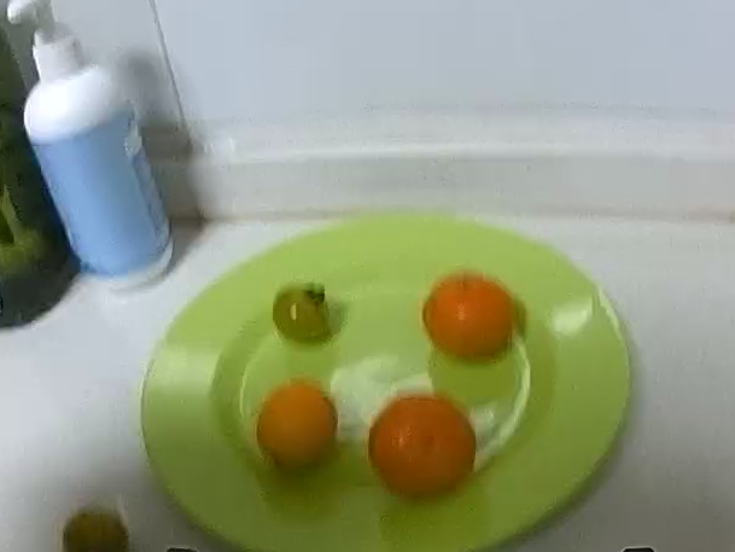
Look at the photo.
Question: In a mirrored copy of this image, which would be further left, the green fruit at (301, 315) or the orange at (421, 435)?
Answer: the orange

Question: To tow the orange at (421, 435) farther from the green fruit at (301, 315), which way should the robot drag it, left or right?
Answer: right

